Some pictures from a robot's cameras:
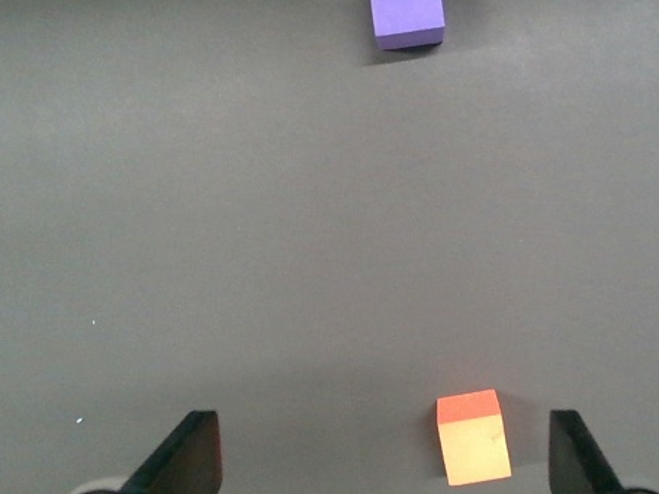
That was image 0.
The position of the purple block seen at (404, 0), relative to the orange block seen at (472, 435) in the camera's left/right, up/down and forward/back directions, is 2.5in to the left, 15.4in up and 1.9in back.
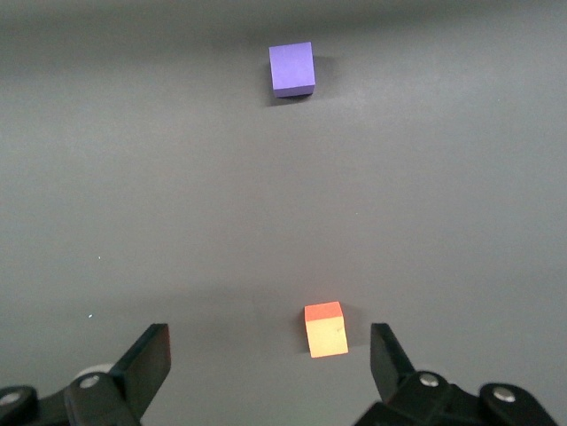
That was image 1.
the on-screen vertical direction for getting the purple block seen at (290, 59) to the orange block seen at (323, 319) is down
